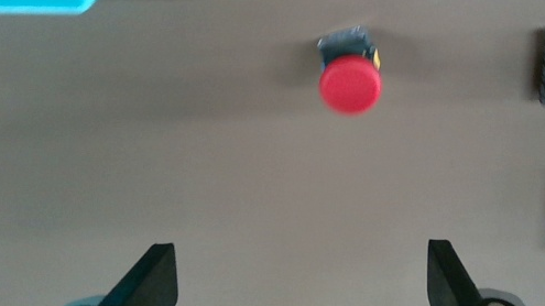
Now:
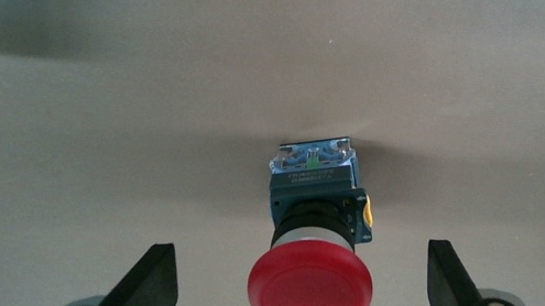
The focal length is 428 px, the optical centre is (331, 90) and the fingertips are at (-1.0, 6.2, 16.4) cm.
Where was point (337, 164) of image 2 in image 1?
[357, 35]
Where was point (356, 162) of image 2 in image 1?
[368, 34]
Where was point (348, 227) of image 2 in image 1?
[367, 59]
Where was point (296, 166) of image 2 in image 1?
[333, 40]
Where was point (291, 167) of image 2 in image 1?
[330, 41]
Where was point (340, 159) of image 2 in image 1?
[358, 33]
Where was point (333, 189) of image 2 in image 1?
[356, 45]
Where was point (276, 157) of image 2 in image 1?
[321, 40]
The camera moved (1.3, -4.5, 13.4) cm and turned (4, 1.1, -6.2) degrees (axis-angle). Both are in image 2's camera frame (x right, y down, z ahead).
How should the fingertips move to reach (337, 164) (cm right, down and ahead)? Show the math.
Same point in image 1: (357, 35)
Lens distortion: small
Corrected for the turn = (357, 35) rotated by (-4, -1.1, 6.2) degrees = (353, 68)
Parallax in y = 68 - 164 = -96 px
Pixels from centre = 68 - 90 = -22 px
Depth = (focal length * move down - pixels from centre * move ahead) / parallax = (428 * (-4.5) - (-22) * 13.4) / (-96) = (-1926 - (-294.8)) / (-96) = -1631.2 / (-96) = 17.0 cm
Right of the camera = (x - centre x) * depth / focal length = (337 - 331) * 17.0 / 428 = 0.2 cm
Down from the camera = (y - centre y) * depth / focal length = (164 - 90) * 17.0 / 428 = 2.9 cm
Offset = (right, down, depth) - fingertips = (0.2, 2.9, 17.0) - (-1.0, 6.2, 16.4) = (1.2, -3.3, 0.6) cm
Between the fingers? no
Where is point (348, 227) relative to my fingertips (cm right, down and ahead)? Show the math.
Same point in image 1: (367, 59)
Lens distortion: small
Corrected for the turn = (367, 59) rotated by (-4, -1.1, 6.2) degrees = (360, 93)
Parallax in y = 93 - 227 = -134 px
Pixels from centre = 93 - 90 = 3 px
Depth = (focal length * move down - pixels from centre * move ahead) / parallax = (428 * (-4.5) - 3 * 13.4) / (-134) = (-1926 - 40.2) / (-134) = -1966.2 / (-134) = 14.7 cm
Right of the camera = (x - centre x) * depth / focal length = (348 - 331) * 14.7 / 428 = 0.6 cm
Down from the camera = (y - centre y) * depth / focal length = (227 - 90) * 14.7 / 428 = 4.7 cm
Offset = (right, down, depth) - fingertips = (0.6, 4.7, 14.7) - (-1.0, 6.2, 16.4) = (1.6, -1.5, -1.7) cm
Between the fingers? maybe
